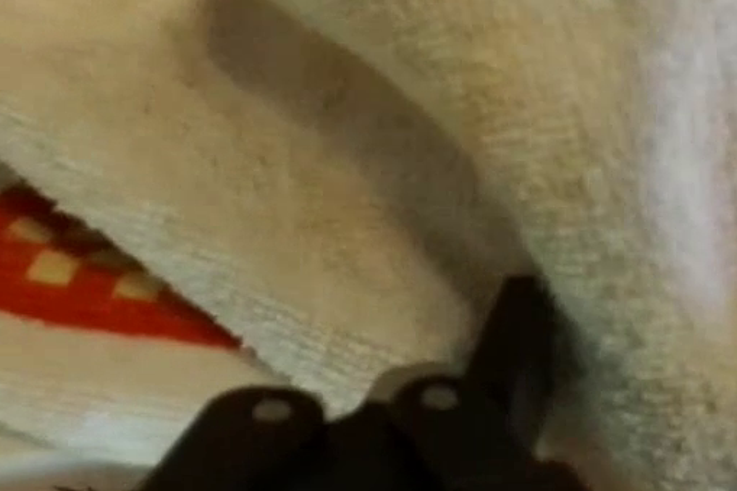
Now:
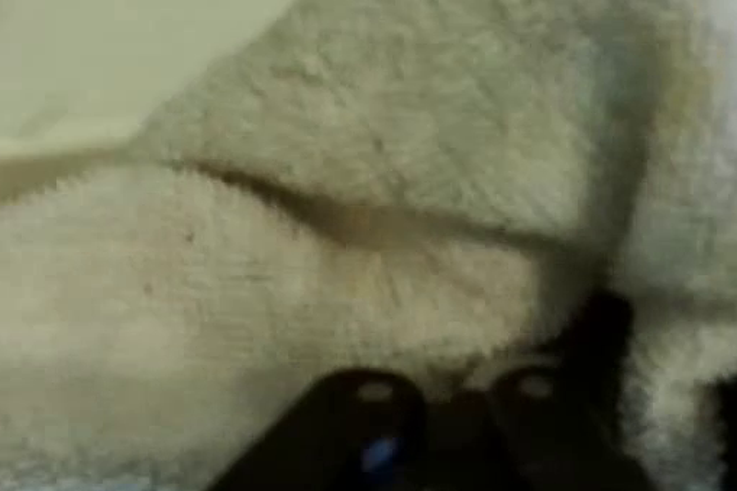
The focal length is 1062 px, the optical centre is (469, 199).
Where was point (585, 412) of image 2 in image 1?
on the gripper
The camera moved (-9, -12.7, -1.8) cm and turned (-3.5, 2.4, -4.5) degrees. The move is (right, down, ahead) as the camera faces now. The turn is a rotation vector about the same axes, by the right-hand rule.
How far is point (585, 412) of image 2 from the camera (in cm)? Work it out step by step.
In image 1: it moves with the camera, so can't triangulate
Estimated depth ≈ 12.0 cm
